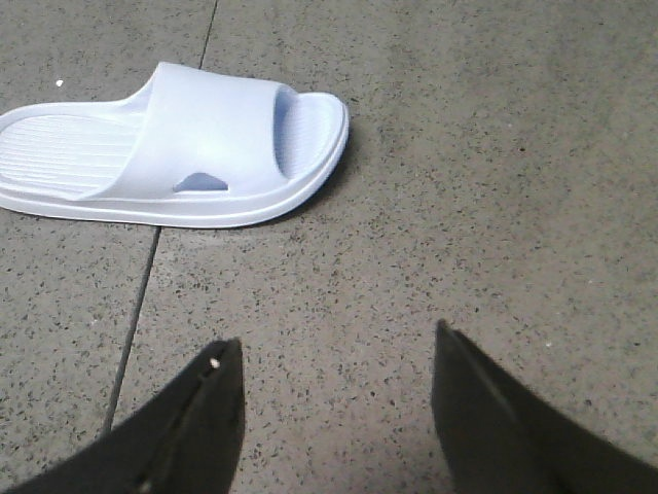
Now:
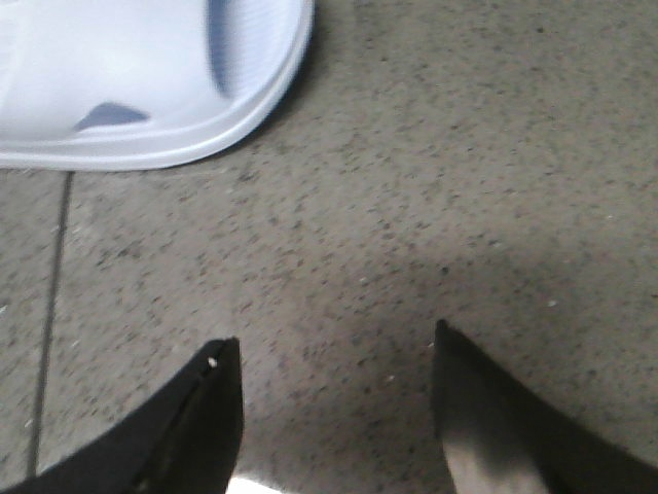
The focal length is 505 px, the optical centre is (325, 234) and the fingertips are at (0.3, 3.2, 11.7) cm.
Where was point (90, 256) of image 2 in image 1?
[170, 287]
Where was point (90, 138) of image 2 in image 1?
[182, 199]
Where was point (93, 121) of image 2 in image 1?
[186, 186]
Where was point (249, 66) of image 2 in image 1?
[302, 158]
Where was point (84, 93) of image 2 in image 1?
[185, 164]
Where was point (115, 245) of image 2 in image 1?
[190, 280]
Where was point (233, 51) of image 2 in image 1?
[290, 147]
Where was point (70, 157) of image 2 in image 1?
[163, 214]
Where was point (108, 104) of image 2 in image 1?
[200, 173]
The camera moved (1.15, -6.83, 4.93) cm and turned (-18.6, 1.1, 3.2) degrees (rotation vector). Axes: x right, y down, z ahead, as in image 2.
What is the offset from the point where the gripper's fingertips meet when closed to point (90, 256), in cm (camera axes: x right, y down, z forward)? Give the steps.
In image 1: (170, 287)
Lens distortion: small
Corrected for the turn = (170, 287) rotated by (18.6, -1.1, -3.2) degrees = (155, 130)
Shift in y = 130 - 256 = -126 px
Pixels from centre = 130 - 234 = -104 px
Depth = (focal length * move down - pixels from centre * move ahead) / shift = (505 * (-6.83) - (-104) * 4.93) / (-126) = (-3449.15 - (-512.72)) / (-126) = -2936.43 / (-126) = 23.3 cm
Right of the camera = (x - centre x) * depth / focal length = (90 - 325) * 23.3 / 505 = -10.8 cm
Down from the camera = (y - centre y) * depth / focal length = (256 - 234) * 23.3 / 505 = 1.0 cm
From the fingertips = (right, down, depth) - fingertips = (-10.8, 1.0, 23.3) - (0.3, 3.2, 11.7) = (-11.1, -2.2, 11.6) cm
Between the fingers? no
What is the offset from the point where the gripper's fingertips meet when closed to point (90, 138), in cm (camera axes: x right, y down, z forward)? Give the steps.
In image 1: (182, 199)
Lens distortion: small
Corrected for the turn = (182, 199) rotated by (18.6, -1.1, -3.2) degrees = (153, 33)
Shift in y = 33 - 138 = -105 px
Pixels from centre = 33 - 234 = -201 px
Depth = (focal length * move down - pixels from centre * move ahead) / shift = (505 * (-6.83) - (-201) * 4.93) / (-105) = (-3449.15 - (-990.93)) / (-105) = -2458.22 / (-105) = 23.4 cm
Right of the camera = (x - centre x) * depth / focal length = (90 - 325) * 23.4 / 505 = -10.9 cm
Down from the camera = (y - centre y) * depth / focal length = (138 - 234) * 23.4 / 505 = -4.4 cm
From the fingertips = (right, down, depth) - fingertips = (-10.9, -4.4, 23.4) - (0.3, 3.2, 11.7) = (-11.2, -7.6, 11.7) cm
Between the fingers? no
